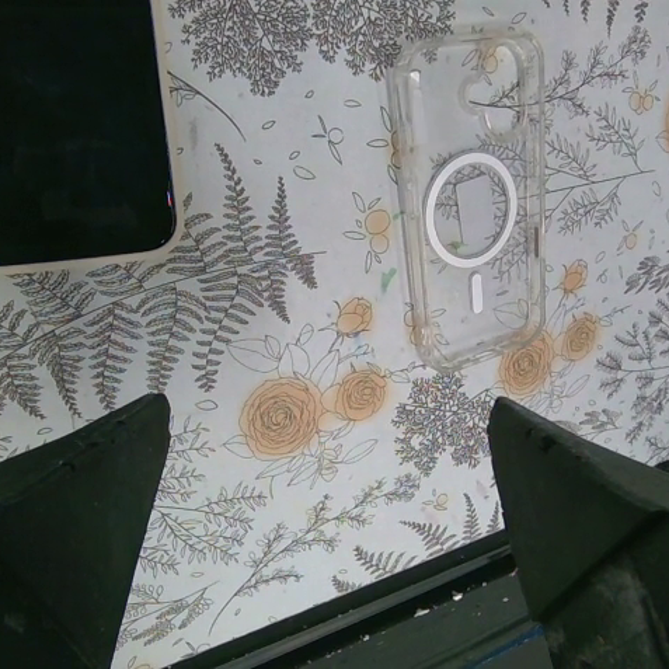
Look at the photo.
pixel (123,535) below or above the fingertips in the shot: Below
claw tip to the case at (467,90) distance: 17.8 cm
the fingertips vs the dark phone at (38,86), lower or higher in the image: Lower
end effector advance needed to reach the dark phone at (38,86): 8.7 cm
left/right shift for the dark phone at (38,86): Left 9.0 cm
